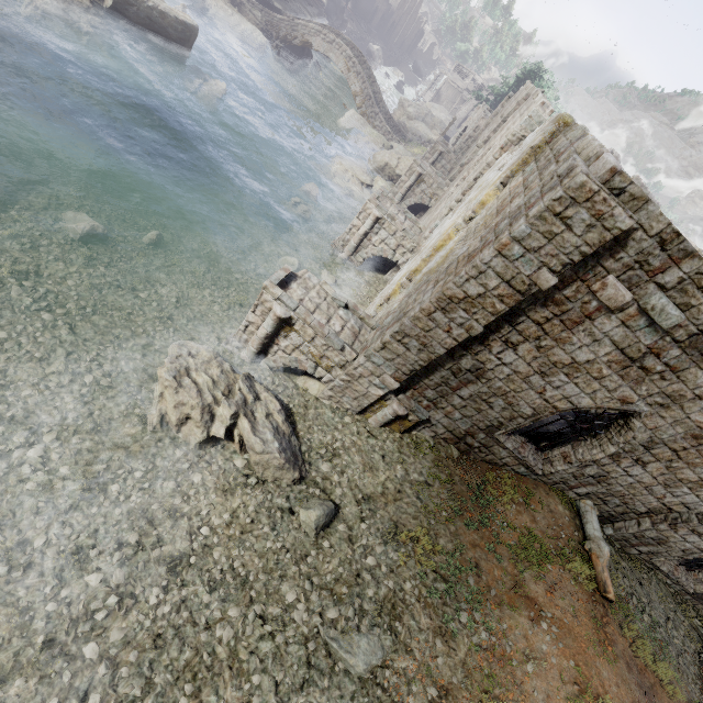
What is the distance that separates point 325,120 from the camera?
3300cm

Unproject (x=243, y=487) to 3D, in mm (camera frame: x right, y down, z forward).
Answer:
(-2667, 3344, 8664)

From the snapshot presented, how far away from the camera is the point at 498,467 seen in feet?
36.6

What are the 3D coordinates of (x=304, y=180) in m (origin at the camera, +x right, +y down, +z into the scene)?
(-3.11, -11.37, 23.39)

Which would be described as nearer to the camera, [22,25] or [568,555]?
[568,555]

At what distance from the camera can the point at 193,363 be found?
31.5ft

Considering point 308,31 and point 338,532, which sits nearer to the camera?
point 338,532

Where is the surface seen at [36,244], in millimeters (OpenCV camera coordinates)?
(-9632, -3278, 10758)

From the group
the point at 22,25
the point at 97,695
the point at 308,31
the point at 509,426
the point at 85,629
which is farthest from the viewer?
the point at 308,31

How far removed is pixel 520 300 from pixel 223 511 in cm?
812

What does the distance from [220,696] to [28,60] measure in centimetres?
2402

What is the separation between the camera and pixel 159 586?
270 inches

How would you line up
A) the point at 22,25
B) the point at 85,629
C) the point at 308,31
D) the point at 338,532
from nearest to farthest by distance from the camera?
the point at 85,629
the point at 338,532
the point at 22,25
the point at 308,31

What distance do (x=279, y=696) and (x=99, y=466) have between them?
5844mm

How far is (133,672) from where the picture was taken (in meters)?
5.98

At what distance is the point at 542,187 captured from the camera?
695 centimetres

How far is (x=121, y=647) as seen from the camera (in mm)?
6113

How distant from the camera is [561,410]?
9023 millimetres

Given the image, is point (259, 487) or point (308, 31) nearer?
point (259, 487)

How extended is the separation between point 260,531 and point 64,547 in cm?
368

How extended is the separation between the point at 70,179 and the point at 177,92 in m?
12.7

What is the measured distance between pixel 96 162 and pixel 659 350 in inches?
796

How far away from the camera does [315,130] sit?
30844 mm
